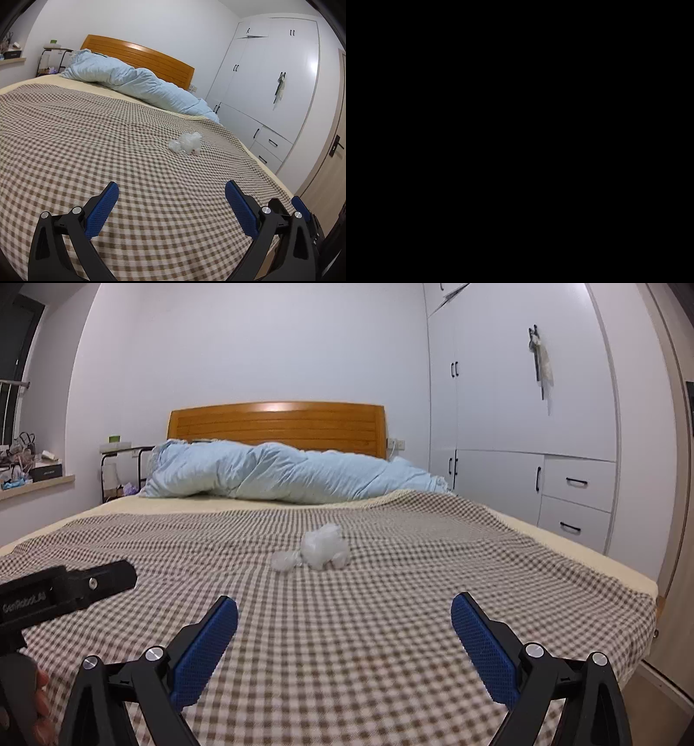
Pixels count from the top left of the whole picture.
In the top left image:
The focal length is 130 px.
The real-world distance between the rumpled light blue duvet located at (134,86) and the brown checked bedspread located at (87,151) is approximately 73.0 centimetres.
Looking through the camera, the surface at (113,232) is about 11.9 centimetres away.
The brown checked bedspread located at (87,151) sits 22.0 centimetres from the camera.
The surface at (159,36) appears at a camera distance of 147.6 centimetres.
In camera coordinates, the rumpled light blue duvet located at (134,86) has a depth of 81.8 centimetres.
